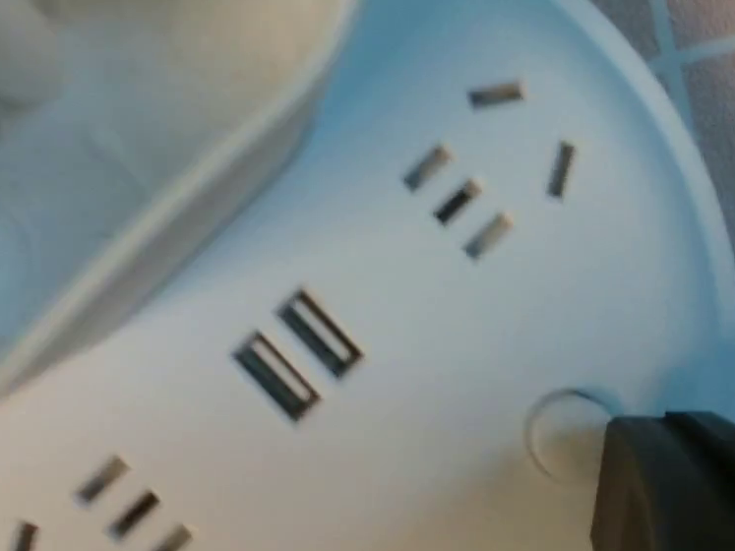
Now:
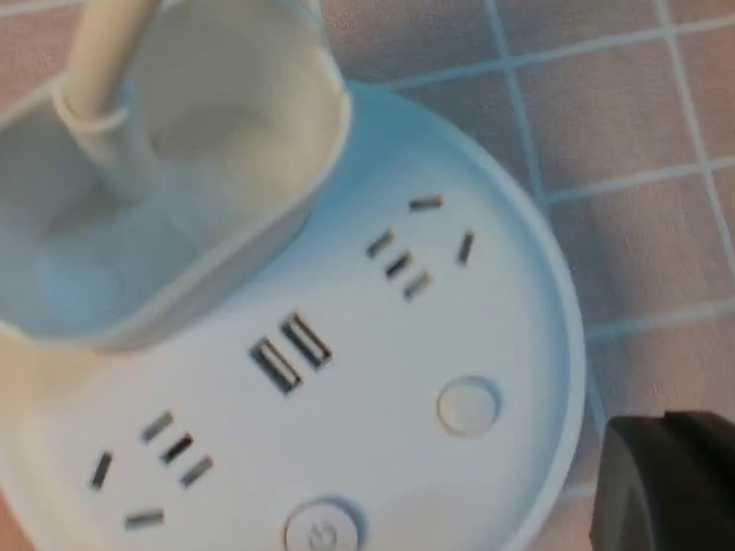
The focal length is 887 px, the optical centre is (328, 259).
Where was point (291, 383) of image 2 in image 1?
[303, 402]
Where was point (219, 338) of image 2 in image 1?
[186, 331]
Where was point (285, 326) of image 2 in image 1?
[287, 309]
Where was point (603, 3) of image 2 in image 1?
out of view
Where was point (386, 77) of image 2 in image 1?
out of view
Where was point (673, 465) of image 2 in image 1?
on the gripper
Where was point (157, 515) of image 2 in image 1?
out of view
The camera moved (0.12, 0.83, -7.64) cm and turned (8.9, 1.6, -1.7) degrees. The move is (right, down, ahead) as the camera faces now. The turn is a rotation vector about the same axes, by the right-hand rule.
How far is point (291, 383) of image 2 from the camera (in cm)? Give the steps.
Same point in image 1: (303, 402)
Lens distortion: small
Without the rotation = (303, 402) rotated by (-8.9, -1.6, 1.7) degrees = (270, 547)
Disparity in y = 547 − 383 = 164 px
Pixels from centre = 547 − 259 = 288 px
Depth = (focal length × move down − pixels from centre × move ahead) / disparity = (887 × 0.83 − 288 × (-7.64)) / 164 = (736.21 − (-2200.32)) / 164 = 2936.53 / 164 = 17.9 cm
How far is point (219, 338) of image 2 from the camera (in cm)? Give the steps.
Same point in image 1: (186, 331)
Lens distortion: small
Without the rotation = (186, 331) rotated by (-8.9, -1.6, 1.7) degrees = (152, 469)
Disparity in y = 469 − 338 = 131 px
Pixels from centre = 469 − 259 = 210 px
Depth = (focal length × move down − pixels from centre × move ahead) / disparity = (887 × 0.83 − 210 × (-7.64)) / 131 = (736.21 − (-1604.4)) / 131 = 2340.61 / 131 = 17.9 cm
